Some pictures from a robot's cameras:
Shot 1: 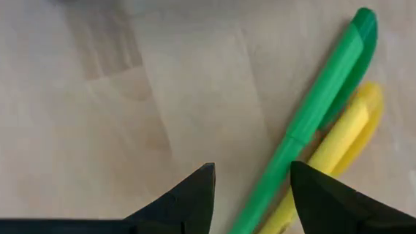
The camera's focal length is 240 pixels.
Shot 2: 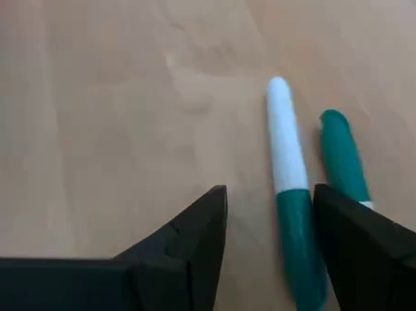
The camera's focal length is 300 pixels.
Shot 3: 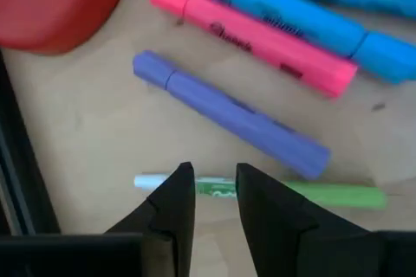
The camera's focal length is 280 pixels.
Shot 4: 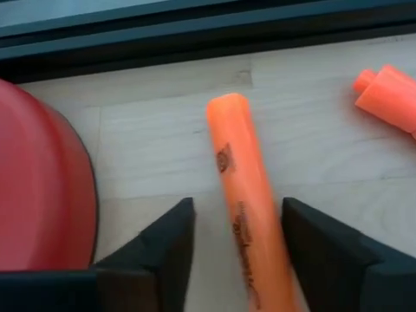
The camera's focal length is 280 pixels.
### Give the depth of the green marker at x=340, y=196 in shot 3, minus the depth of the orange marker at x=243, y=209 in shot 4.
4.6 cm.

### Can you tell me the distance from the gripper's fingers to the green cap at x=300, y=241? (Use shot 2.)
Approx. 1.9 cm.

